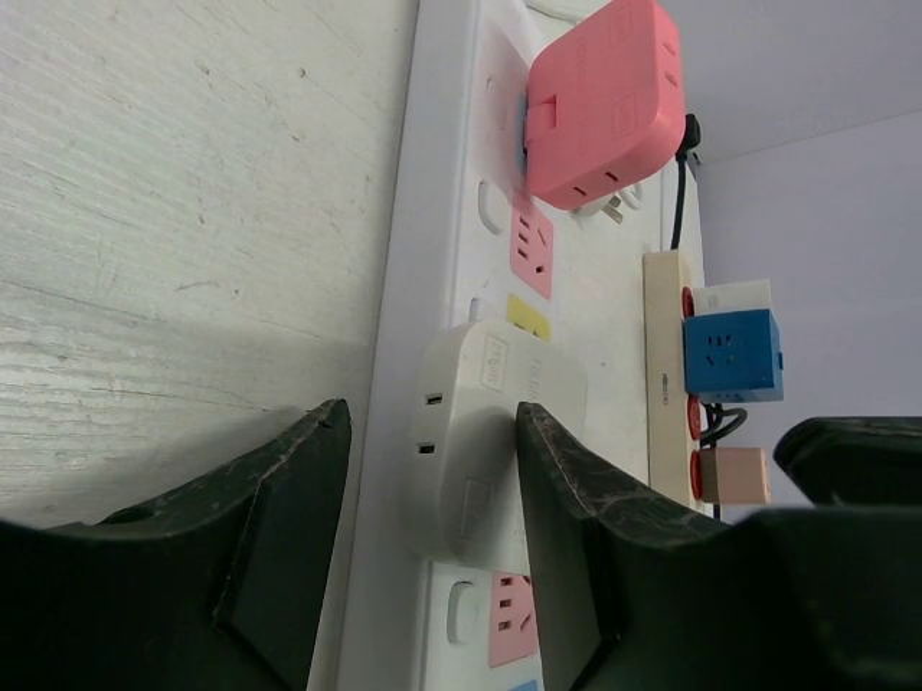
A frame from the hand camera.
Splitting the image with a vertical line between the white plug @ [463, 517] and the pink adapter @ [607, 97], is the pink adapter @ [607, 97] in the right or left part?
Right

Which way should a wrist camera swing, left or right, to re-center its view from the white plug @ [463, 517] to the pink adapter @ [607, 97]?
Right

